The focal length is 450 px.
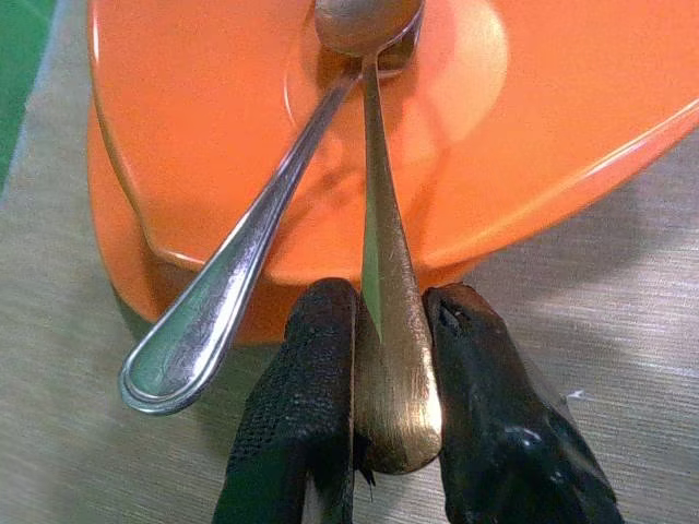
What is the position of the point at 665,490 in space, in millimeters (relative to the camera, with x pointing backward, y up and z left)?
(-138, -70, -97)

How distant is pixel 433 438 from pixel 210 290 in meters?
0.058

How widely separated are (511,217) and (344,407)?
67 millimetres

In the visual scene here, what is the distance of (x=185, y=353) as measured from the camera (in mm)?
92

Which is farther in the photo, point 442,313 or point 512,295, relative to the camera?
point 512,295

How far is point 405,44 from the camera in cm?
16.3

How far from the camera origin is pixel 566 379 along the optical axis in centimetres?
15.4

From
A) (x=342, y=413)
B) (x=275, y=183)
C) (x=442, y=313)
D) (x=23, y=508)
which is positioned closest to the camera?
(x=342, y=413)

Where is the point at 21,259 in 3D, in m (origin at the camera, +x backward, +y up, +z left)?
(-0.253, 0.002, 0.188)

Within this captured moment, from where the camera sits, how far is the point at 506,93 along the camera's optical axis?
15.4 centimetres

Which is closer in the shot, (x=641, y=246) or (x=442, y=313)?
(x=442, y=313)

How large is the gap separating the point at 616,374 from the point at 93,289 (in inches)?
9.56

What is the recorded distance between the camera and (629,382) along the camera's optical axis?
0.483ft

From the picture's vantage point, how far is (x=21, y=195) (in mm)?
257

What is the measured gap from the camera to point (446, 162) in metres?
0.150

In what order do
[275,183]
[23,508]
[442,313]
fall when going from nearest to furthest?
[442,313] < [275,183] < [23,508]

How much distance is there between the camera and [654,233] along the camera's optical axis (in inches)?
6.00

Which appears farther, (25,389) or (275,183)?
(25,389)

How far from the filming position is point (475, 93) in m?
0.160

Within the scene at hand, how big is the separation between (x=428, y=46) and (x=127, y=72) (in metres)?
0.111

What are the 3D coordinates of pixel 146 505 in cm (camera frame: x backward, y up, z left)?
(-19.6, -10.7, 9.0)

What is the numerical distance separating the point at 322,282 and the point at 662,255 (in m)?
0.126

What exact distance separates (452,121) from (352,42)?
0.046 meters
